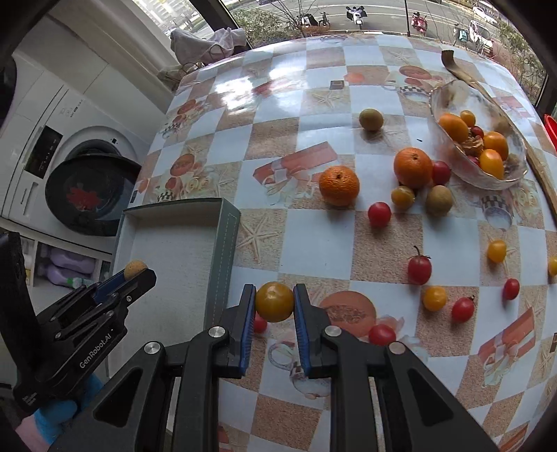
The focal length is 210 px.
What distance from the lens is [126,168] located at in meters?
0.497

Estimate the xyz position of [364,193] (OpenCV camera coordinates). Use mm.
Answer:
(87, -42, 186)

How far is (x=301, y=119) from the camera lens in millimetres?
236

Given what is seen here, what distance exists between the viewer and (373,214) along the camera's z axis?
0.164 meters

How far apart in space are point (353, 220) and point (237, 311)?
0.136m

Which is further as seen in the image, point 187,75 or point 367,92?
point 187,75

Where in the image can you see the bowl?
(449, 104)

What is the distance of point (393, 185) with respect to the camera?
177 millimetres

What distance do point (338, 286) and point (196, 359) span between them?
5.53 inches

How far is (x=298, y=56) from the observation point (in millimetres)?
276

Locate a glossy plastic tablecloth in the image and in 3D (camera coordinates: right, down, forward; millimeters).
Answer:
(313, 250), at (37, 12, 192)

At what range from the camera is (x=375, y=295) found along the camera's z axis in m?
0.161

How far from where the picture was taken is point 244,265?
214mm

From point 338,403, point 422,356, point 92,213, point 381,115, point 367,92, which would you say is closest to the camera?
point 338,403

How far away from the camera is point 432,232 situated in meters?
0.153

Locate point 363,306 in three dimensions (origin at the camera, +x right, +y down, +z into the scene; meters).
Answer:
(0.076, 0.058, 0.163)

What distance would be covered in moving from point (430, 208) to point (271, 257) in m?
0.157

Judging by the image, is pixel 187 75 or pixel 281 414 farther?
pixel 187 75

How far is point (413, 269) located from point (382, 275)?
0.029m
